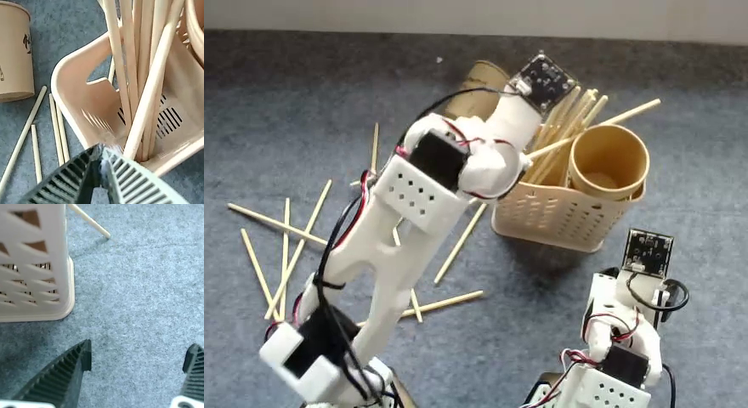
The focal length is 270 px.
Depth of the surface at (6, 142) from the viewer? 30.9 centimeters
What is the Euclidean distance between the surface at (15, 198) and the surface at (6, 142)? 6.3 centimeters
Any idea how far the surface at (88, 3) is from the surface at (103, 15)? 2.4 centimeters
